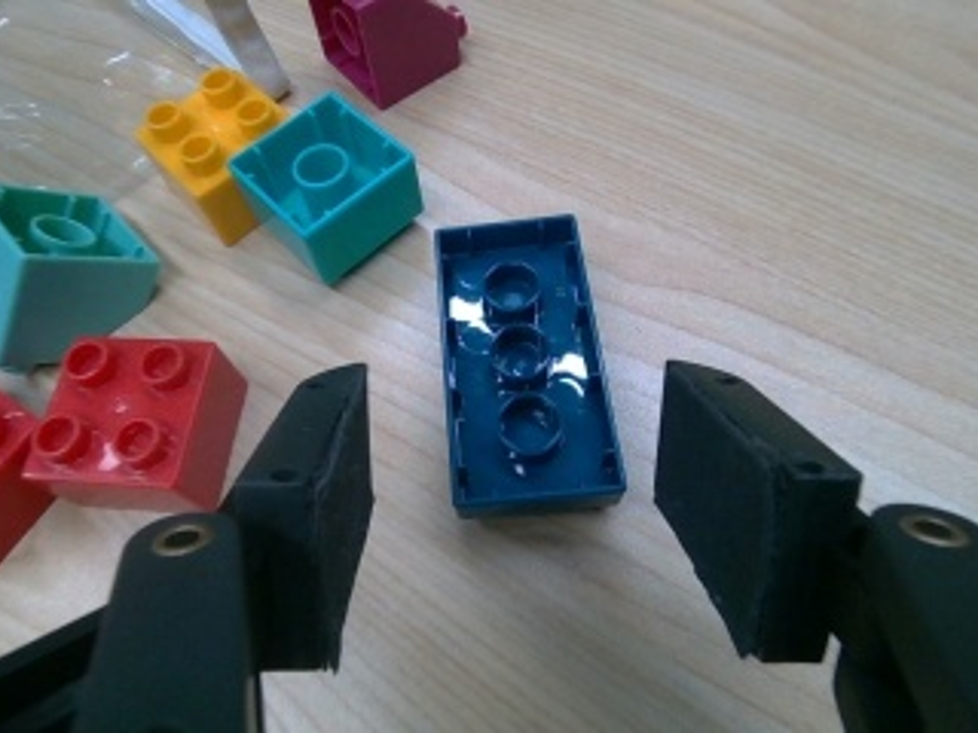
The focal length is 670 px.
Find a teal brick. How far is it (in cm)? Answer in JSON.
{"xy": [41, 273], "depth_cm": 13.7}
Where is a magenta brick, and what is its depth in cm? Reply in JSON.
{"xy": [392, 47], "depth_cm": 17.4}
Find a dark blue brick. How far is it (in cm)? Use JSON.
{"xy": [527, 361], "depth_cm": 13.7}
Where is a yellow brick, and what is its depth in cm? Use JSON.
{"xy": [212, 138], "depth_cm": 15.5}
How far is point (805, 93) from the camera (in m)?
0.178
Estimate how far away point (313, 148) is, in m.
0.152
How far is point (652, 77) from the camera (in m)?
0.185
